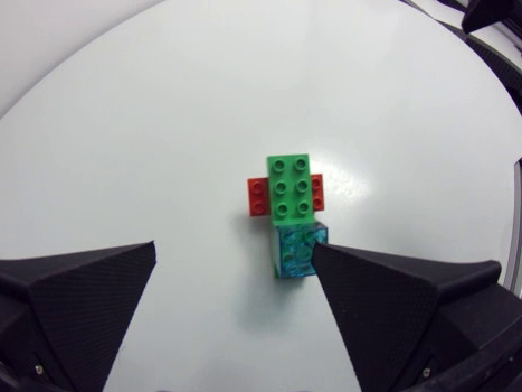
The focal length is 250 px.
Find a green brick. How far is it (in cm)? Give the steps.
Location: (290, 173)
Endpoints: (269, 191), (310, 187)
Size in the image = sqrt((310 - 269)^2 + (191 - 187)^2) = 41 px
True size ≈ 3.0 cm
Distance from the camera = focal length * true size / size in the image = 250 * 3.0 / 41 = 18.3 cm
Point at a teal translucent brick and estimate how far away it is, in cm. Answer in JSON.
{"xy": [294, 236], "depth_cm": 14.8}
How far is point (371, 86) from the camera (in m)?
0.305
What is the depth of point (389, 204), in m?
0.221
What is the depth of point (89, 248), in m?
0.226
